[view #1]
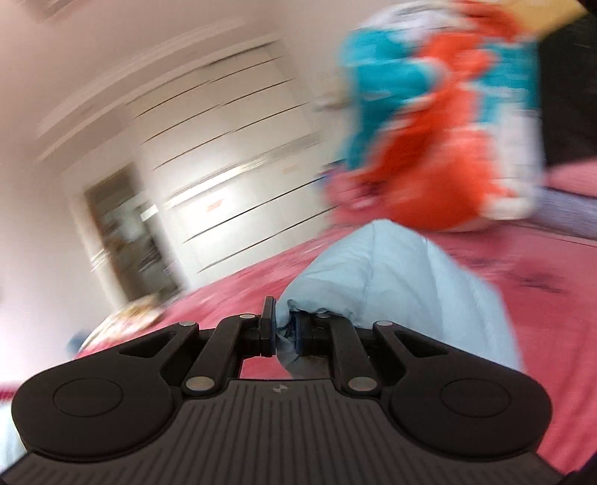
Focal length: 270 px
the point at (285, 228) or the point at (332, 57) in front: point at (332, 57)
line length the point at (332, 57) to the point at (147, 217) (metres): 2.3
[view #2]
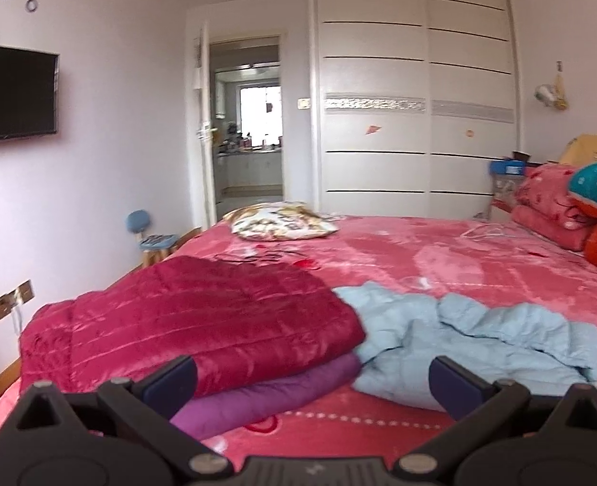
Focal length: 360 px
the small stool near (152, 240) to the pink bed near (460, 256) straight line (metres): 2.0
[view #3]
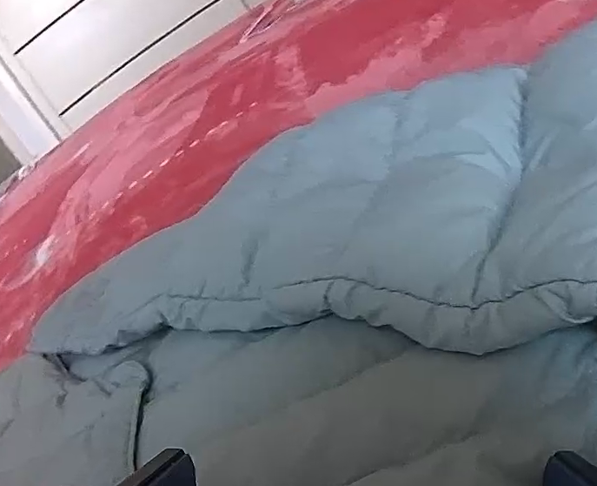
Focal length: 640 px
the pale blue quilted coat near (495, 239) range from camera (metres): 0.2
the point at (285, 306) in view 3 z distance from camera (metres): 0.2
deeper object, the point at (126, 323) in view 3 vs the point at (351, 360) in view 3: point at (126, 323) in view 3
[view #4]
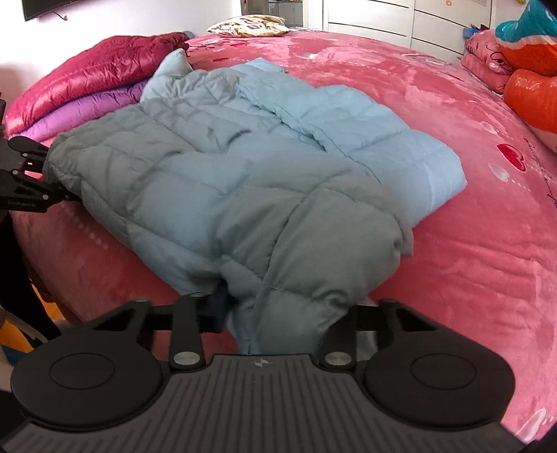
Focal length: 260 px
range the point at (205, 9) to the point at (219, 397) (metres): 2.9
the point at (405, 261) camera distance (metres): 0.2
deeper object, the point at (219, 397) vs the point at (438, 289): point at (438, 289)
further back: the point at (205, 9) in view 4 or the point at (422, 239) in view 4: point at (205, 9) in view 4
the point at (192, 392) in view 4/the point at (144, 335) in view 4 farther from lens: point at (144, 335) in view 4
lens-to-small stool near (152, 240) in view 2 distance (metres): 2.3
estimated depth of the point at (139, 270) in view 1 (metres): 2.7
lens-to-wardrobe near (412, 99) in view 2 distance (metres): 2.3
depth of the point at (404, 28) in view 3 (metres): 0.5
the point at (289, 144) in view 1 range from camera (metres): 2.4
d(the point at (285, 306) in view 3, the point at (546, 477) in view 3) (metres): 0.1
